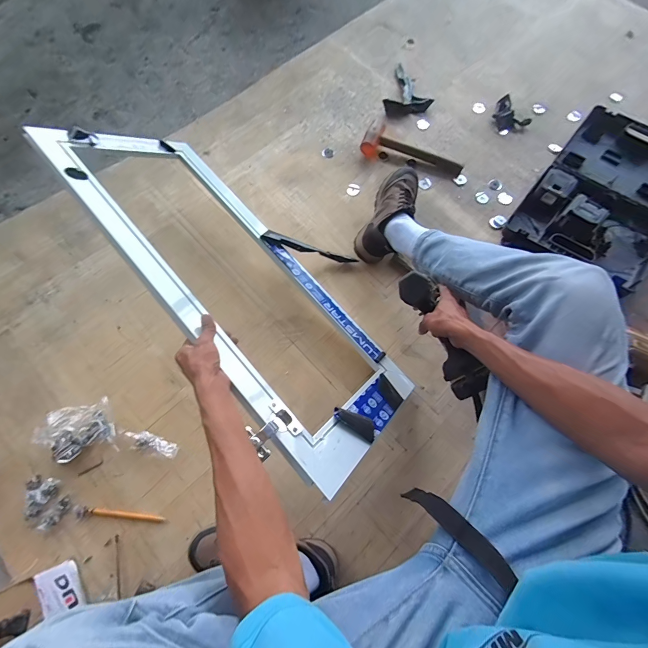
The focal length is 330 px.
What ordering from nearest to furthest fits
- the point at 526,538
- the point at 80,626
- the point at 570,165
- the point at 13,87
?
the point at 80,626 → the point at 526,538 → the point at 570,165 → the point at 13,87

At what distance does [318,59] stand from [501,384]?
42.60 inches

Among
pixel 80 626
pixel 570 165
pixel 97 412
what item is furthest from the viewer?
pixel 570 165

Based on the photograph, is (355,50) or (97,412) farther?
(355,50)

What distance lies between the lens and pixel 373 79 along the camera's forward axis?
103.0 centimetres

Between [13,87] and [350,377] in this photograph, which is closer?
[350,377]

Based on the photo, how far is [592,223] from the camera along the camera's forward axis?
766 mm

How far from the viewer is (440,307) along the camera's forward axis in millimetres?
548

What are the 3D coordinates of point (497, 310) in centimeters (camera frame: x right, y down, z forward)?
(27.6, -2.1, 52.8)

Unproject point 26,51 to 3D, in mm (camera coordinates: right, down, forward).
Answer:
(-960, -881, 1072)

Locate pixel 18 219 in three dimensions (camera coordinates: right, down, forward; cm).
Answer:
(-75.2, -25.6, 81.7)

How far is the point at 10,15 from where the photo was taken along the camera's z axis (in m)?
1.10

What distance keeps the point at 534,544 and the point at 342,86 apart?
119.0 cm

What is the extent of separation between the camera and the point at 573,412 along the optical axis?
0.35m

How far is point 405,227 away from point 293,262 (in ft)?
0.82

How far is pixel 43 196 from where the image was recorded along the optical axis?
34.46 inches

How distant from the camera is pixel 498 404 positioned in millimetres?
445

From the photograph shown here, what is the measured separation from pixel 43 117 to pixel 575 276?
54.61 inches

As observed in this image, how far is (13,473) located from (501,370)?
891mm

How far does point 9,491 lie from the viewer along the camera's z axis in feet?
2.07

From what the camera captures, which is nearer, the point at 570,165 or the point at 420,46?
the point at 570,165

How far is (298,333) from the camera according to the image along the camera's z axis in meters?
0.74

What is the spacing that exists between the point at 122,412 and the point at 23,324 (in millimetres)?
321
